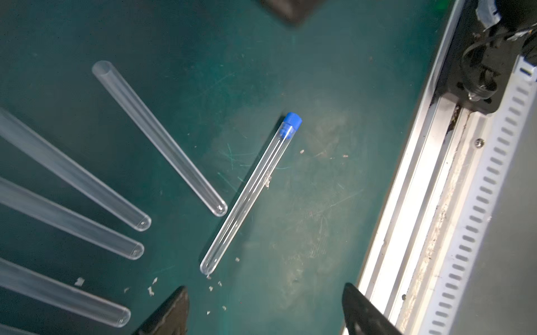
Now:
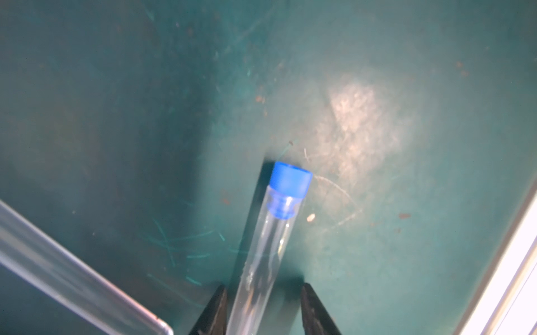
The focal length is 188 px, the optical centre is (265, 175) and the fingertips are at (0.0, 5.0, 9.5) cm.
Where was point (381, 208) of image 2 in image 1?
[334, 151]
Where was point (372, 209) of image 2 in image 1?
[330, 150]
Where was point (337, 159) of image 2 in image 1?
[314, 124]
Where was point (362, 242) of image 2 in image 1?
[326, 167]
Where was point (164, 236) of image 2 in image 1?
[230, 152]
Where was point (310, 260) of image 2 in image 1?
[301, 174]
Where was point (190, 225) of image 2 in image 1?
[244, 148]
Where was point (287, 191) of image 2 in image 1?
[290, 123]
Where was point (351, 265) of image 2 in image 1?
[321, 179]
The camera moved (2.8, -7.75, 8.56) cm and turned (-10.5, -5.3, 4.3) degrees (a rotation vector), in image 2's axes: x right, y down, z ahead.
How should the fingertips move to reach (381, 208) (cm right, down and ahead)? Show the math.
Match in image 1: (334, 151)
Lens distortion: small
With the camera's turn undone = (334, 151) rotated by (10.5, 5.3, -4.3) degrees = (355, 107)
Parallax in y = 107 - 208 = -101 px
Pixels from centre = 107 - 175 = -68 px
Depth = (focal length * move down - pixels from centre * move ahead) / parallax = (188 * (-7.75) - (-68) * 8.56) / (-101) = (-1457 - (-582.08)) / (-101) = -874.92 / (-101) = 8.7 cm
Right of the camera = (x - centre x) * depth / focal length = (381 - 265) * 8.7 / 188 = 5.4 cm
Down from the camera = (y - centre y) * depth / focal length = (208 - 175) * 8.7 / 188 = 1.5 cm
From the fingertips = (right, down, depth) - fingertips = (5.4, 1.5, 8.7) - (0.0, 5.0, 9.5) = (5.4, -3.5, -0.8) cm
Between the fingers? no
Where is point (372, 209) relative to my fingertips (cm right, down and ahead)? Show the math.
Match in image 1: (330, 150)
Lens distortion: small
With the camera's turn undone = (330, 150) rotated by (10.5, 5.3, -4.3) degrees = (350, 106)
Parallax in y = 106 - 209 = -103 px
Pixels from centre = 106 - 175 = -69 px
Depth = (focal length * move down - pixels from centre * move ahead) / parallax = (188 * (-7.75) - (-69) * 8.56) / (-103) = (-1457 - (-590.64)) / (-103) = -866.36 / (-103) = 8.4 cm
Right of the camera = (x - centre x) * depth / focal length = (372 - 265) * 8.4 / 188 = 4.8 cm
Down from the camera = (y - centre y) * depth / focal length = (209 - 175) * 8.4 / 188 = 1.5 cm
From the fingertips = (right, down, depth) - fingertips = (4.8, 1.5, 8.4) - (0.0, 5.0, 9.5) = (4.8, -3.5, -1.1) cm
Between the fingers? no
